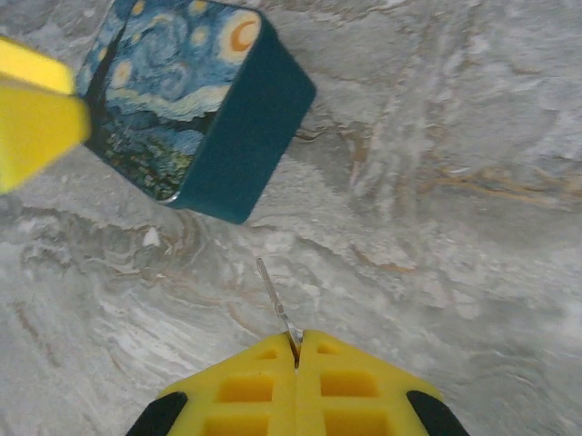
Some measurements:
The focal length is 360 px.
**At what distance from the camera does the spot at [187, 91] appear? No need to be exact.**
217 millimetres

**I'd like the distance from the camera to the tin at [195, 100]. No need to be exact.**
213 millimetres

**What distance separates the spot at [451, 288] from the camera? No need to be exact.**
194 millimetres

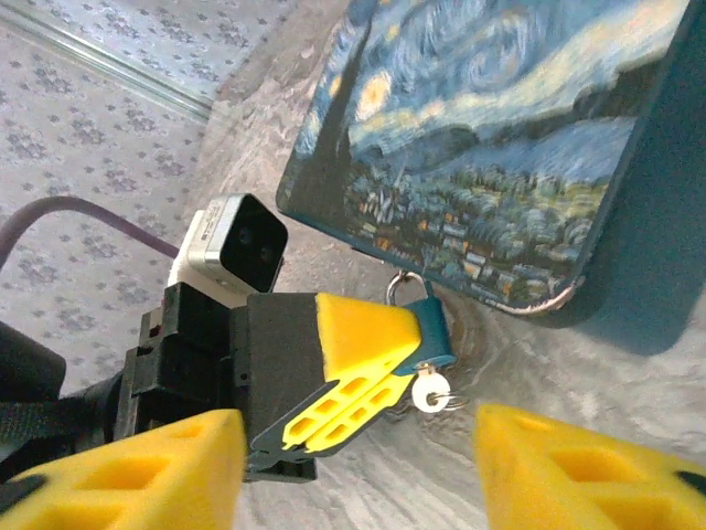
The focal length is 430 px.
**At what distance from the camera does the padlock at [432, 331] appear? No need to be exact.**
158 millimetres

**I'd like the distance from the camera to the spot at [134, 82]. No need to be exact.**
704 millimetres

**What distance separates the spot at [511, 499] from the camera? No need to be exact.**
76 millimetres

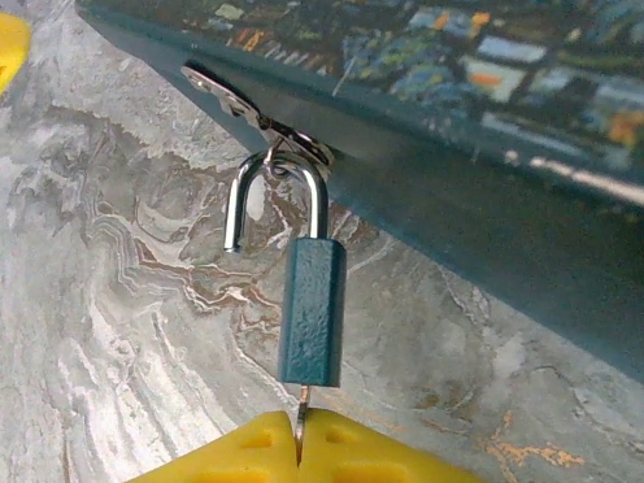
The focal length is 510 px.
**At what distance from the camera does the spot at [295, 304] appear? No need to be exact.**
86 millimetres

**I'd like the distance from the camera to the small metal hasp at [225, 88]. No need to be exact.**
96 millimetres

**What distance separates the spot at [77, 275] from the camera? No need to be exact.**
221 millimetres

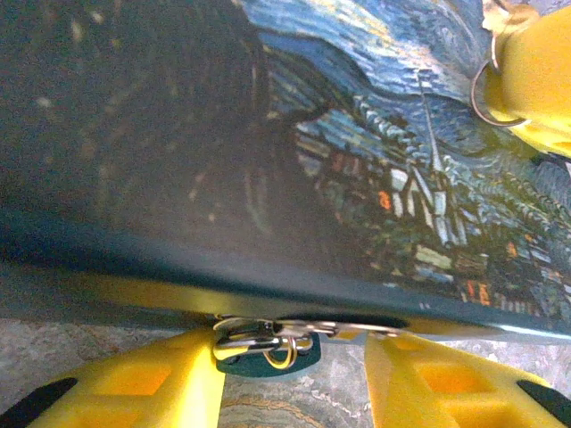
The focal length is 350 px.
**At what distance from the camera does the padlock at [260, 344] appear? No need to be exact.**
83 millimetres

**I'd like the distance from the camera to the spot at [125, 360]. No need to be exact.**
71 millimetres

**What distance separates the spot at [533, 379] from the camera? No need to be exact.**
63 millimetres

